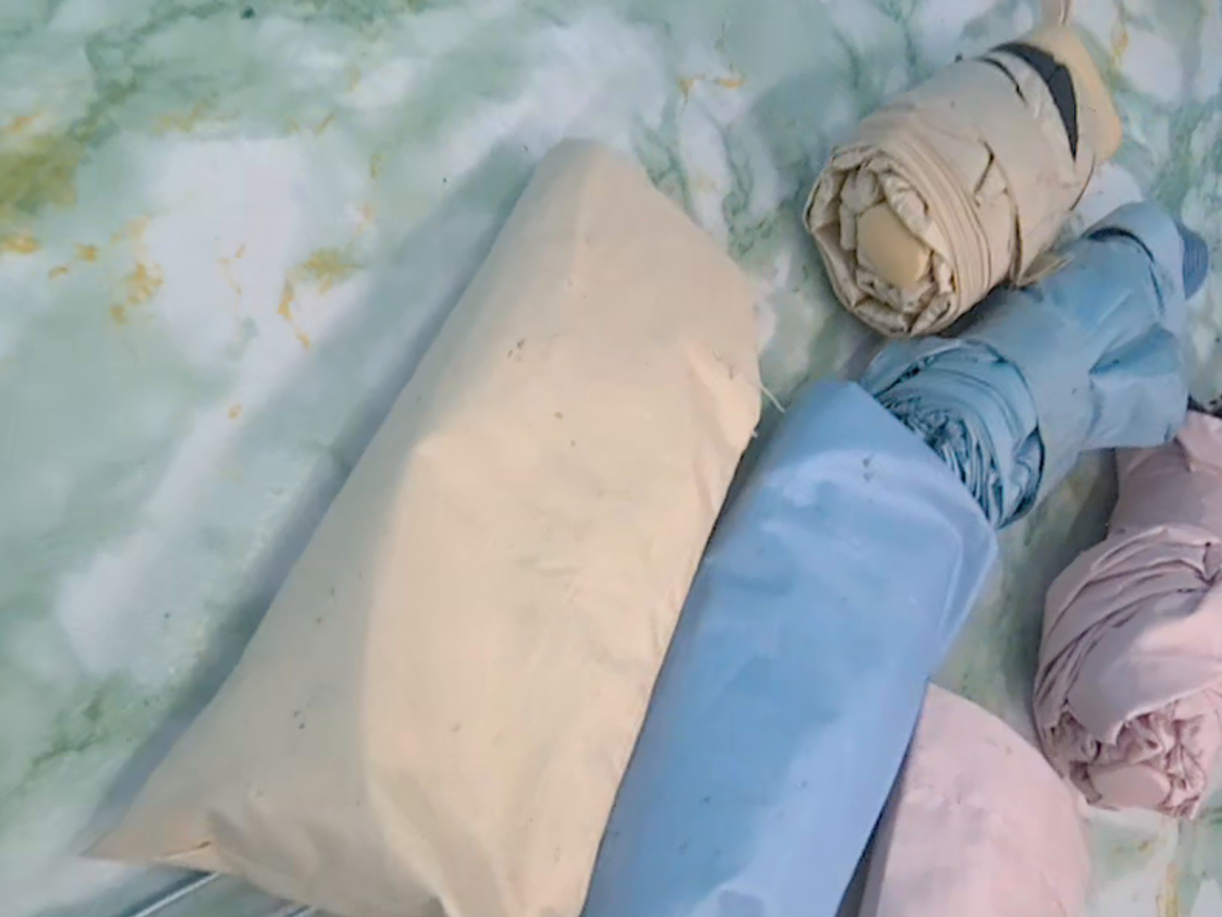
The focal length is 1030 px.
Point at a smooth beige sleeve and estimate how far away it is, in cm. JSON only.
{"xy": [391, 777], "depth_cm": 17.8}
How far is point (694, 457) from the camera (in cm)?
23.9
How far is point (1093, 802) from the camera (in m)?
0.30
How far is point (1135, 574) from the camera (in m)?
0.30
